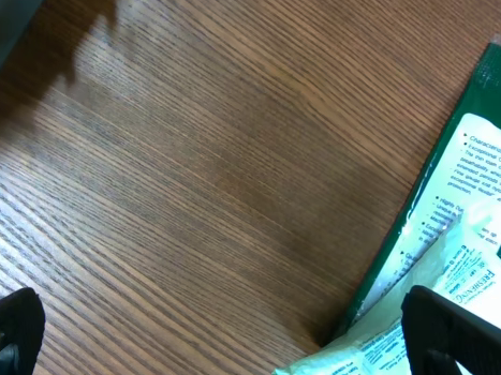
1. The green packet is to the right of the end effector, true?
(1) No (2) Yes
(2) Yes
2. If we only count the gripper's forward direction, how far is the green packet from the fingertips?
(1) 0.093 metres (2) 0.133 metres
(1) 0.093 metres
